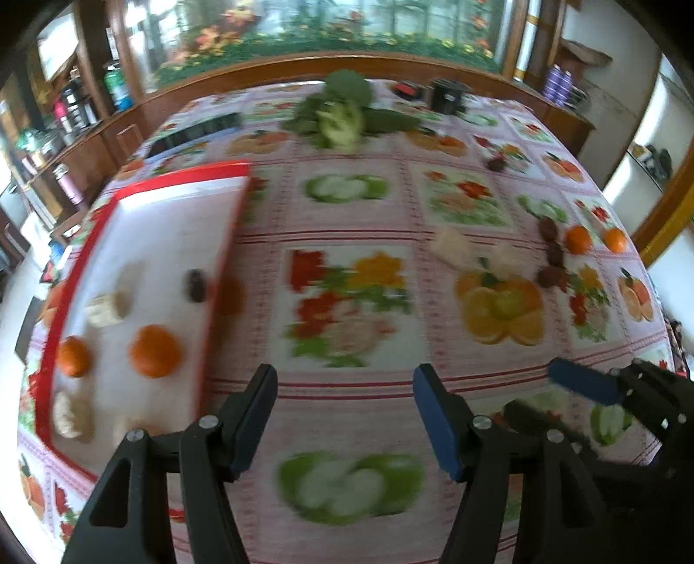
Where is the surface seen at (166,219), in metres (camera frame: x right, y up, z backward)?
(-0.189, 0.069, -0.231)

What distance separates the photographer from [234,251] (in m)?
0.21

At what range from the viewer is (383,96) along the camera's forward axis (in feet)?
1.34

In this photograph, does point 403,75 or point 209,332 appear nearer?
point 209,332

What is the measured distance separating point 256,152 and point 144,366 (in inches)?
10.69

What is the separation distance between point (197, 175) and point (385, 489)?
318mm

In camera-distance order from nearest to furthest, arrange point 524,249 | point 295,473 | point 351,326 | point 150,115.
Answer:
1. point 295,473
2. point 351,326
3. point 524,249
4. point 150,115

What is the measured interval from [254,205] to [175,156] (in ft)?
0.72

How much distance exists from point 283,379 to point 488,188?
283 millimetres

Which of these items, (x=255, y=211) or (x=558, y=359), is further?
(x=255, y=211)

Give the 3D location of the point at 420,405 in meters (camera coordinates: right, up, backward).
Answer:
(0.030, -0.049, -0.097)

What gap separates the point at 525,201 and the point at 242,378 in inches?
13.28

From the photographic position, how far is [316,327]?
0.17 m

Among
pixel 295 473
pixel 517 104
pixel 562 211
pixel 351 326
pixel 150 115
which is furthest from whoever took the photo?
pixel 150 115

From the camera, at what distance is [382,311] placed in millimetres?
181

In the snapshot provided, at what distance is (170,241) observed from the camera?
214 millimetres

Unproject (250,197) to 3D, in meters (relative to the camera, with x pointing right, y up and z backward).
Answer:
(-0.095, 0.085, -0.245)

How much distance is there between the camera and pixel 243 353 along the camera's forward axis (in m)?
0.16

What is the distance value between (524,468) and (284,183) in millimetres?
280

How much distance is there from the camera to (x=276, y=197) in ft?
0.80

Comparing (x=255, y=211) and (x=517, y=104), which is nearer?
(x=255, y=211)

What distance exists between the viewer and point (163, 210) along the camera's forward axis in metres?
0.24

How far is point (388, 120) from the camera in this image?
1.062ft
